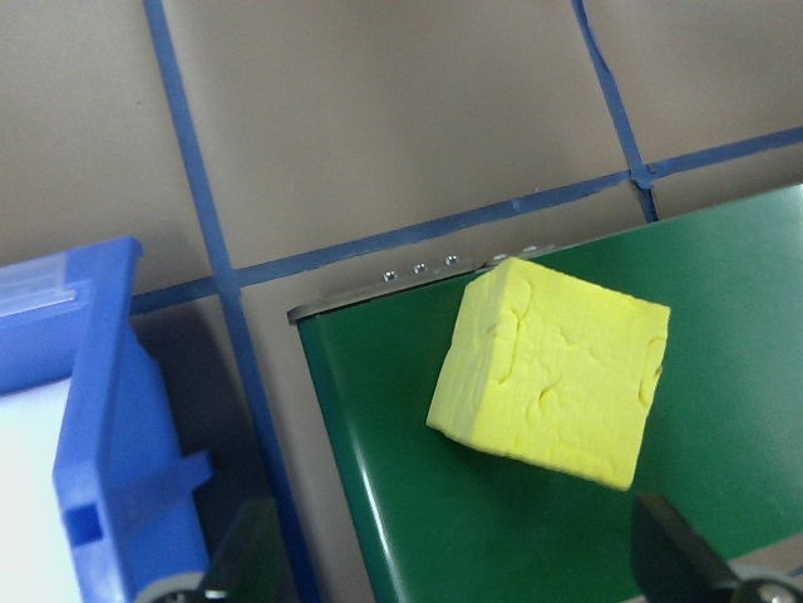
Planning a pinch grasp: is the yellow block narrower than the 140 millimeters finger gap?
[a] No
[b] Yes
b

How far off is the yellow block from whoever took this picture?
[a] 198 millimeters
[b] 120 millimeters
a

